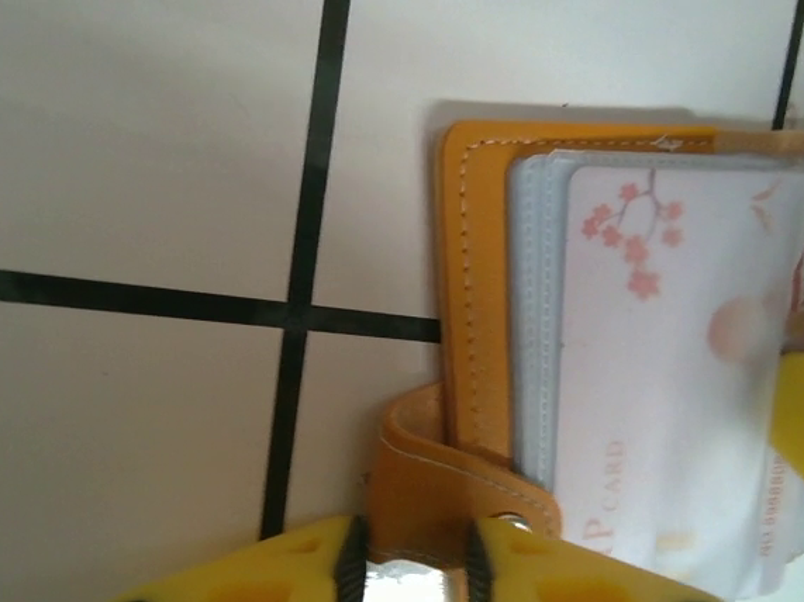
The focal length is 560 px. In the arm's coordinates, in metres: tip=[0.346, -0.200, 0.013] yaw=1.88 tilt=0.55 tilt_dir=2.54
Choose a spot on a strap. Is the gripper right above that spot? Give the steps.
Strap: at (430, 471)
Spot straight below the gripper: (413, 542)
Error right in the image ≈ 0.003 m
Error up in the image ≈ 0.013 m
Image right, in the arm's axes = (cos(yaw), sin(yaw)) = (cos(1.88), sin(1.88)) = (-0.304, 0.953)
Image up, in the arm's axes = (-sin(yaw), cos(yaw)) = (-0.953, -0.304)
Move = error right * image right + error up * image up = 0.003 * (-0.304, 0.953) + 0.013 * (-0.953, -0.304) = (-0.013, -0.001) m
Target = tip + move = (0.346, -0.200) + (-0.013, -0.001) = (0.333, -0.201) m
Distance to move = sqrt((-0.013)^2 + (-0.001)^2) = 0.013 m
Lined up (within 0.02 m)? 0.013 < 0.02, so yes
